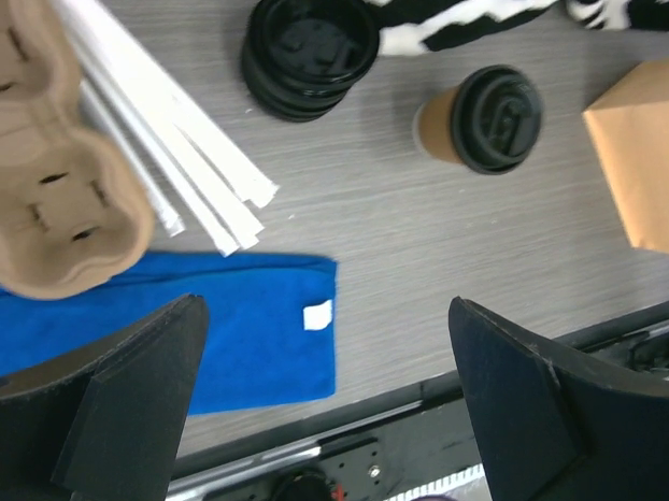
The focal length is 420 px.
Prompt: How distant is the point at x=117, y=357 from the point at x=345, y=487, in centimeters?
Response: ~46.5 centimeters

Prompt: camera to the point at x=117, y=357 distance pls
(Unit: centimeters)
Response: ~8.9 centimeters

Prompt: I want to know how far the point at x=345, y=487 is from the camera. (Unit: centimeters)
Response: ~47.8 centimeters

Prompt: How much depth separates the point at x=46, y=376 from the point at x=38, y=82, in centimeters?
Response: ~19.8 centimeters

